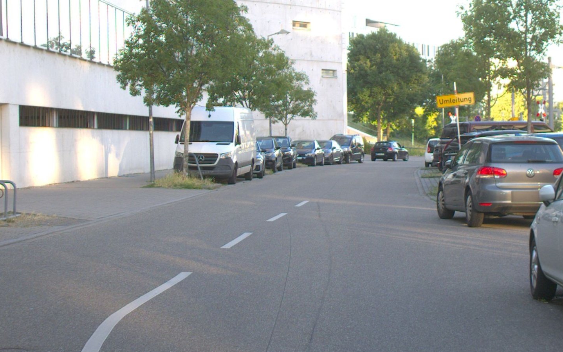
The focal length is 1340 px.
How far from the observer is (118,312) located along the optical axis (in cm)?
1165

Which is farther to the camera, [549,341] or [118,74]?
[118,74]

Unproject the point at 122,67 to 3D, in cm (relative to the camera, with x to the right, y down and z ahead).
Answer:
(-580, -393, 4878)

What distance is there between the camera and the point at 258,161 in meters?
45.9

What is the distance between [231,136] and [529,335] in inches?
1366

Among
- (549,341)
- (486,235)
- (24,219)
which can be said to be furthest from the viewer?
(24,219)

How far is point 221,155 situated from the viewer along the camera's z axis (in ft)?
140

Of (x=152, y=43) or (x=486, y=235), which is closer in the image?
(x=486, y=235)

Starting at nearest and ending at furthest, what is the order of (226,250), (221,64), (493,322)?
(493,322)
(226,250)
(221,64)

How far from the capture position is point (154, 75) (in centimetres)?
3983

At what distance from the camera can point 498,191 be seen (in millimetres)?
21263

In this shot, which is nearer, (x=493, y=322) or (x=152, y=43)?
(x=493, y=322)

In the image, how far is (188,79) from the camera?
128 ft

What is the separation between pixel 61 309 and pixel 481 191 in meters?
11.3

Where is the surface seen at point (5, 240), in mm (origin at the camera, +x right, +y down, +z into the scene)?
(-4065, 948, 19668)

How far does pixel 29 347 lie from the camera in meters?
9.81

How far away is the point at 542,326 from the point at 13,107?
27008 mm

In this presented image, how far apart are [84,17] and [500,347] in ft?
112

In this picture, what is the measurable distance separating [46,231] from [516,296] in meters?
10.2

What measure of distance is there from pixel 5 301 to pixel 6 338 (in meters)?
2.35

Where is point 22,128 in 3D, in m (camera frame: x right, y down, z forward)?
(-7.04, -1.27, 36.26)

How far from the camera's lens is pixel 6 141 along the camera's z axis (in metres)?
36.3

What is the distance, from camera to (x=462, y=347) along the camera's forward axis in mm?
9956
